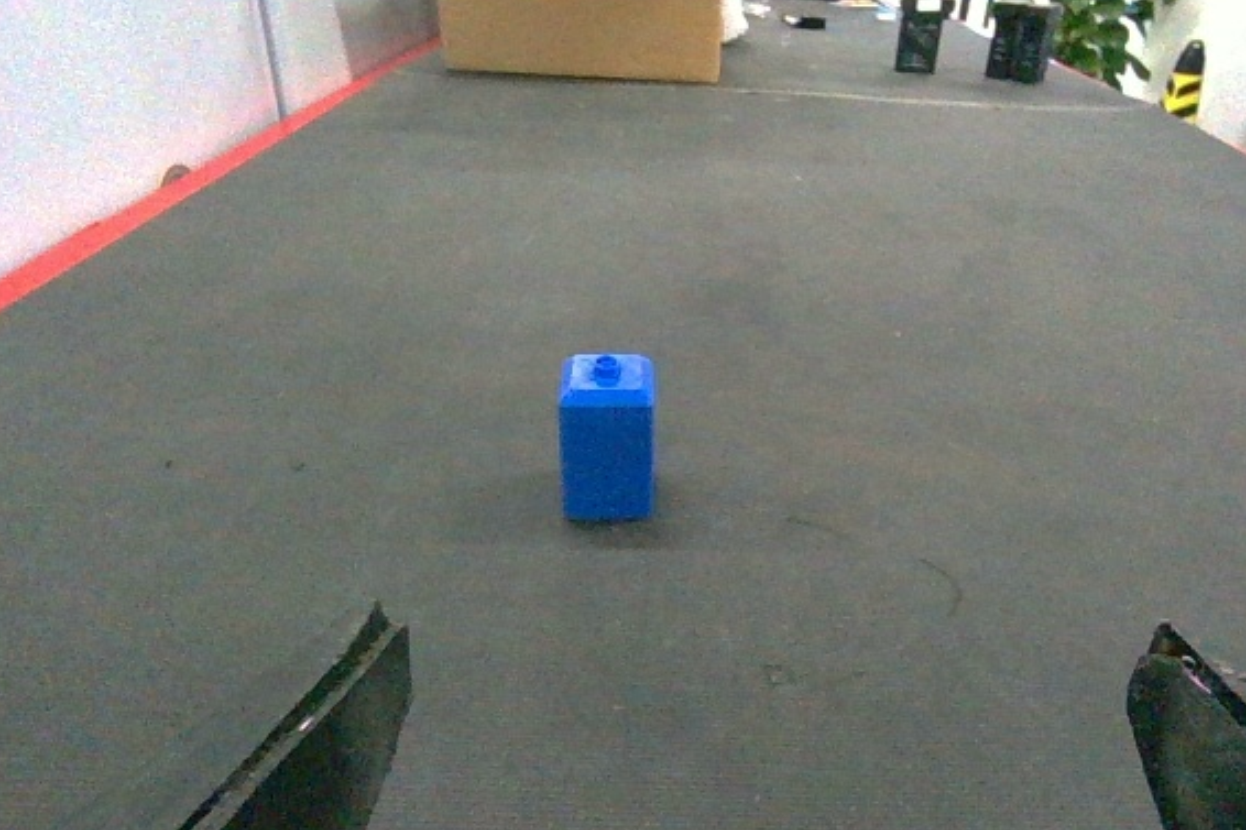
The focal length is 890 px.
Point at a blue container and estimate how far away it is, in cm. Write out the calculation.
Pixel: (608, 388)
Endpoints: (607, 355), (607, 520)
Size in pixels = 520 − 355 = 165 px
Real size ≈ 8.2 cm
Depth = focal length × real size ÷ size in pixels = 890 × 8.2 ÷ 165 = 44.2 cm
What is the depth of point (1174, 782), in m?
0.094
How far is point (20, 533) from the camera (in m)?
0.422
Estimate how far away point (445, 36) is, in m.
1.415
